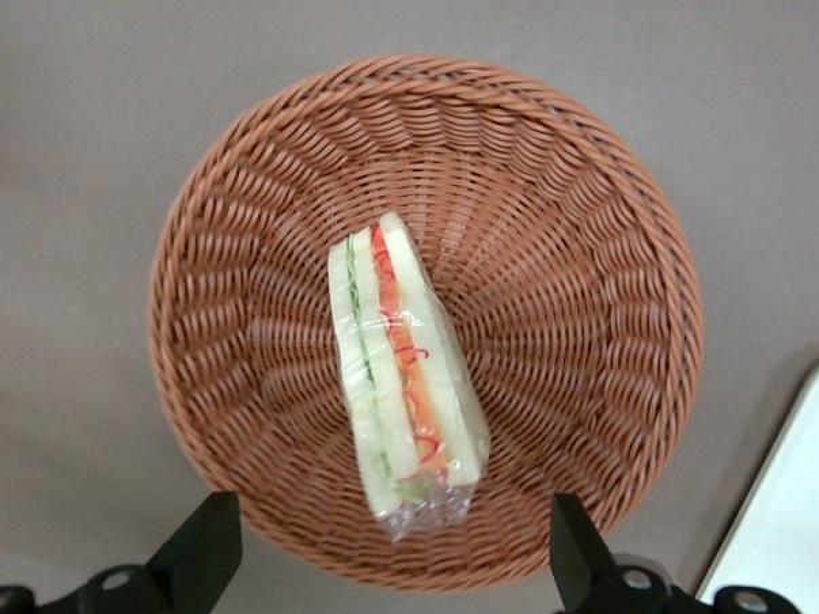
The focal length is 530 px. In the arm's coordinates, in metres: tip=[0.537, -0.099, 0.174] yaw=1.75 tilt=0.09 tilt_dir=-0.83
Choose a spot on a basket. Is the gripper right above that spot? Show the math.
Basket: pixel (553, 250)
Spot straight below the gripper: (419, 427)
Gap right in the image ≈ 0.067 m
Gap up in the image ≈ 0.067 m
Image right, in the arm's axes = (cos(yaw), sin(yaw)) = (cos(1.75), sin(1.75)) = (-0.178, 0.984)
Image up, in the arm's axes = (-sin(yaw), cos(yaw)) = (-0.984, -0.178)
Move = gap right × image right + gap up × image up = 0.067 × (-0.178, 0.984) + 0.067 × (-0.984, -0.178) = (-0.078, 0.054) m
Goal = tip + move = (0.537, -0.099) + (-0.078, 0.054) = (0.459, -0.045) m
Distance to move = √((-0.078)² + 0.054²) = 0.095 m
Lined up (within 0.02 m)? 0.095 ≥ 0.02, so no
